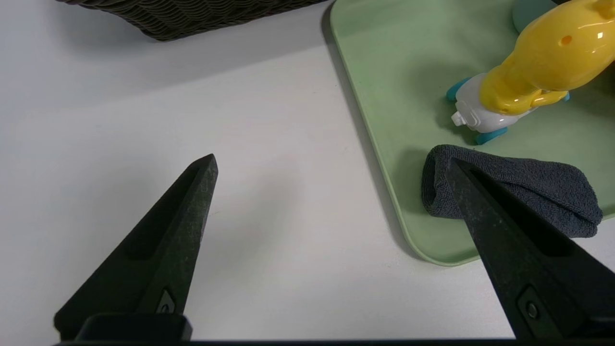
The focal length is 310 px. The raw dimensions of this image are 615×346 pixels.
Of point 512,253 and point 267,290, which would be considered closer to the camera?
point 512,253

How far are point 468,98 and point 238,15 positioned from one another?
0.220m

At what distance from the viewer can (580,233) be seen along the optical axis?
0.225m

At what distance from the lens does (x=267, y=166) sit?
0.896 ft

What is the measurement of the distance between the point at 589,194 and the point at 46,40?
49.5 cm

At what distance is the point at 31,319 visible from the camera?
0.246 metres

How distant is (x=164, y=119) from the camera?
285mm

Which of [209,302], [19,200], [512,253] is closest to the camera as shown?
[512,253]

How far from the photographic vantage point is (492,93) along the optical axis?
9.26 inches

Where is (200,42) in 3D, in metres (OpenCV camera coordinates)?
(-0.105, -0.131, 0.304)

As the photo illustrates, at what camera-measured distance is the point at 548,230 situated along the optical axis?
3.15 inches

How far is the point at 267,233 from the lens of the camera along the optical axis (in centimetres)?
25.9

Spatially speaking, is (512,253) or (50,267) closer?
(512,253)

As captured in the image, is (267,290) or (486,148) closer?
(267,290)

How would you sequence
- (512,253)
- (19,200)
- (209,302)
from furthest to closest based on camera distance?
(19,200), (209,302), (512,253)

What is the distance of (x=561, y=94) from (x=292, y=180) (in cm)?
21.3

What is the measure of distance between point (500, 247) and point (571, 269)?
0.063 ft

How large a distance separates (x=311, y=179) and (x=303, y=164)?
0.050 ft

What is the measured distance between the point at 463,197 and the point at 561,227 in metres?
0.169

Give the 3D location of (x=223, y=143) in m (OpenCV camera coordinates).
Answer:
(-0.075, -0.028, 0.279)

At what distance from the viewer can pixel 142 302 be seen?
2.50 inches

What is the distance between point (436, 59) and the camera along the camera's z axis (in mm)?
293

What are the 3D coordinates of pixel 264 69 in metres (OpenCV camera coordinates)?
(-0.041, -0.100, 0.296)
